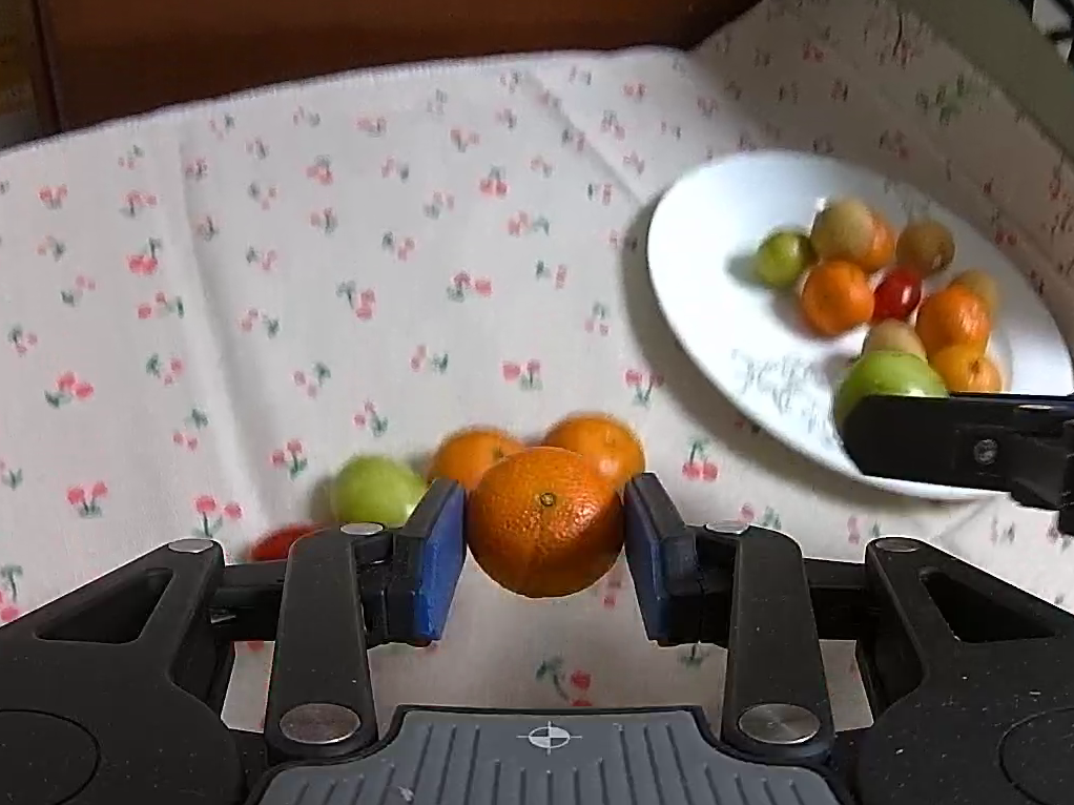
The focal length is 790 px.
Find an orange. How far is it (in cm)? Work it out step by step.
Location: (546, 525)
Edge pixels: (488, 574), (600, 475)
Apparent size = sqrt((600 - 488)**2 + (574 - 475)**2) = 149 px
Real size ~ 2.8 cm
Depth = focal length * real size / apparent size = 790 * 2.8 / 149 = 14.8 cm
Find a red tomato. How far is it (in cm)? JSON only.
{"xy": [903, 288], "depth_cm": 31.1}
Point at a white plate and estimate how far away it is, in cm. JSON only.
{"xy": [739, 331], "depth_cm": 29.4}
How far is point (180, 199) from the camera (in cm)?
30.0
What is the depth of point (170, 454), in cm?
22.0
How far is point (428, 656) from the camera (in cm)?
19.3
